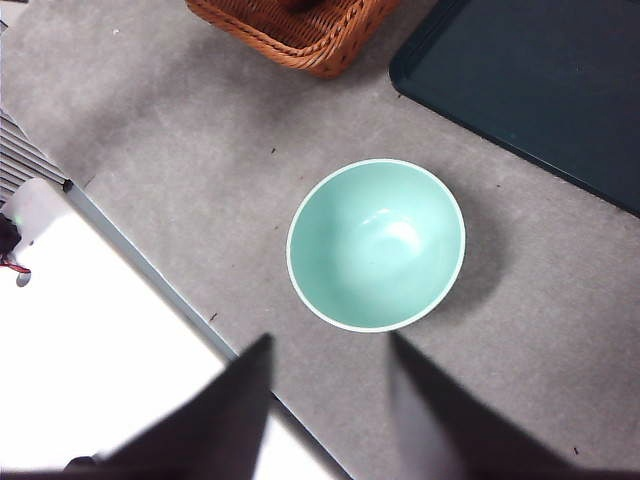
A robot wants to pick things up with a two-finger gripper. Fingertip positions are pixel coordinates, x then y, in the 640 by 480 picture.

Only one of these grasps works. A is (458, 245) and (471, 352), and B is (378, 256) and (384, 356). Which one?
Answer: B

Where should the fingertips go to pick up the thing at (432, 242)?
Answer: [[321, 337], [374, 253]]

